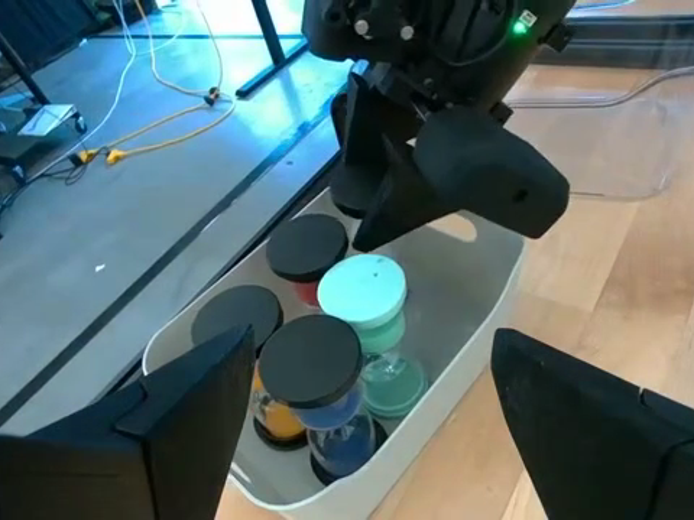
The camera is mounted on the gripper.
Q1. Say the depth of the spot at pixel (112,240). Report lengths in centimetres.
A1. around 204.3 centimetres

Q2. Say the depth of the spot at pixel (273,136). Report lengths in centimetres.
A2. around 236.6 centimetres

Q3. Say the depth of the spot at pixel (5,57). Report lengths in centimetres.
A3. around 295.3 centimetres

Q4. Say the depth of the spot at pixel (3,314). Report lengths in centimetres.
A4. around 185.4 centimetres

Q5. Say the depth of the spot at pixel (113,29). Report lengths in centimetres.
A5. around 435.4 centimetres

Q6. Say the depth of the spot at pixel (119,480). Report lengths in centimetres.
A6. around 5.2 centimetres

